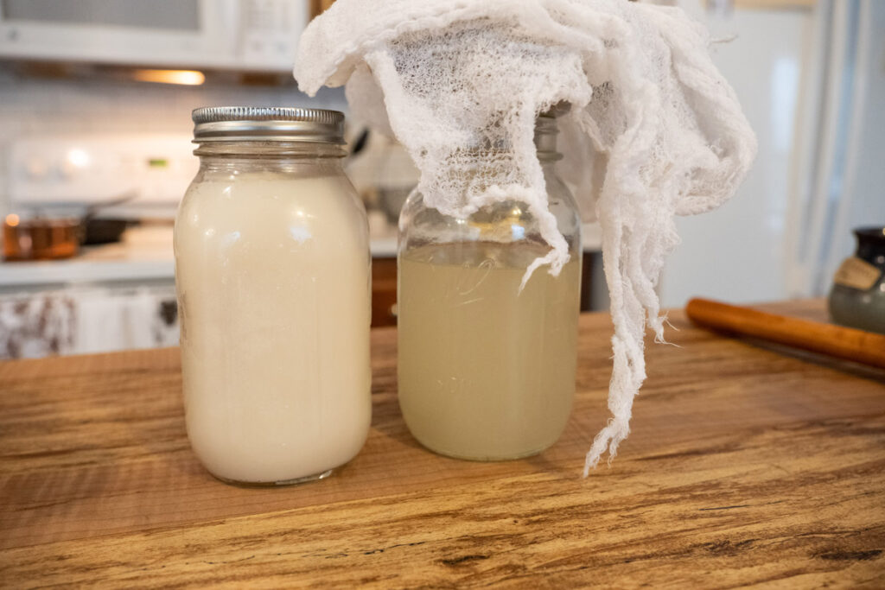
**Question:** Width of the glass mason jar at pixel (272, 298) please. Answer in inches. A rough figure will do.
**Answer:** 4 inches

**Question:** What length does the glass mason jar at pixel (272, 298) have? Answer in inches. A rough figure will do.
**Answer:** 7 inches

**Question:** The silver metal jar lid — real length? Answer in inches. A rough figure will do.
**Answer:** 3 inches

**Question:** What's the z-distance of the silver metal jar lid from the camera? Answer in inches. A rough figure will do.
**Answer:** 16 inches

